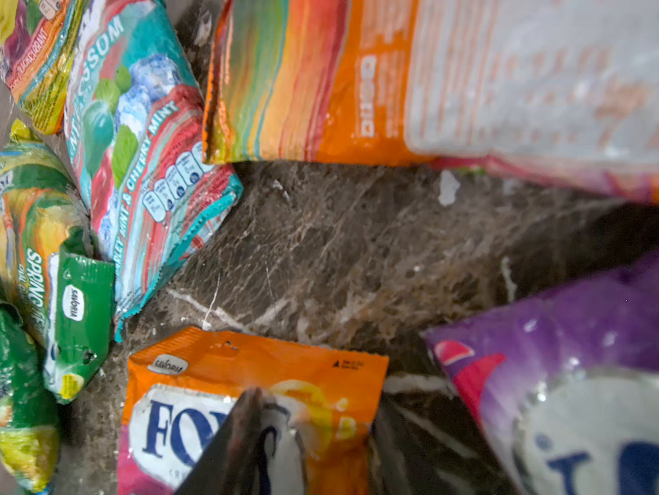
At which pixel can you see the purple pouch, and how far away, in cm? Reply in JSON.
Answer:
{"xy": [582, 334], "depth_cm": 5.7}

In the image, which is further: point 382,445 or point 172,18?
point 172,18

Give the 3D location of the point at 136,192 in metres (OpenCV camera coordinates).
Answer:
(-0.083, -0.022, 0.114)

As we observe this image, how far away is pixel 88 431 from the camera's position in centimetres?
19.5

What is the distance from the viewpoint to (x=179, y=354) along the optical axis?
11.2 centimetres

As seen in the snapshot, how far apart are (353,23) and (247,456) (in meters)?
0.103

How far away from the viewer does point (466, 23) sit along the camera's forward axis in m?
0.054

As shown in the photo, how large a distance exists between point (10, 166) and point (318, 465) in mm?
247

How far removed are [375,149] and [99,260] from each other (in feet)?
0.502

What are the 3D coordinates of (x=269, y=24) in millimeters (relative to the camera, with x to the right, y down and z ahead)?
(-17, -59, 77)

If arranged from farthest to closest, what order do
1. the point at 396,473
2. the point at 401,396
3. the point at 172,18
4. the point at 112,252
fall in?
1. the point at 172,18
2. the point at 112,252
3. the point at 401,396
4. the point at 396,473

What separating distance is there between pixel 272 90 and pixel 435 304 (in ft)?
0.258

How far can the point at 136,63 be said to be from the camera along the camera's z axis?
115mm

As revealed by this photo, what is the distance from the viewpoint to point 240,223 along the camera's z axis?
12.8 centimetres

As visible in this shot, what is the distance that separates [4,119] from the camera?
30.3 centimetres

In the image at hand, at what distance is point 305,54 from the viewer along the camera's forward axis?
0.072 m

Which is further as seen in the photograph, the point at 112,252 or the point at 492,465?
the point at 112,252

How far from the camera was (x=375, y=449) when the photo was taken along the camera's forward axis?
0.082 meters
